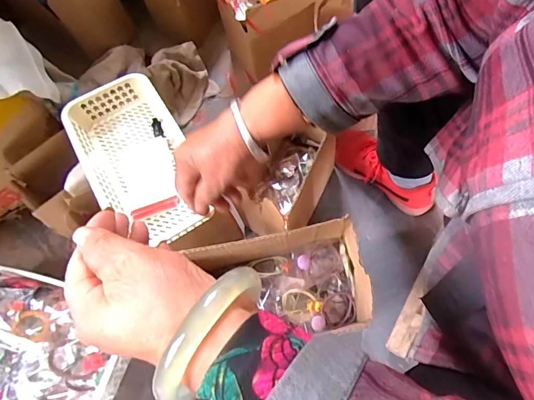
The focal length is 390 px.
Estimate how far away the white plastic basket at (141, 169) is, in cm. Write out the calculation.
Opposite edges: (102, 85), (175, 240)
Actual span ≈ 24.5 cm
Span in the image = √((175 − 102)² + (240 − 85)²) = 171 px
Distance from the camera = focal length × actual span ÷ span in the image = 390 × 24.5 ÷ 171 = 55.9 cm
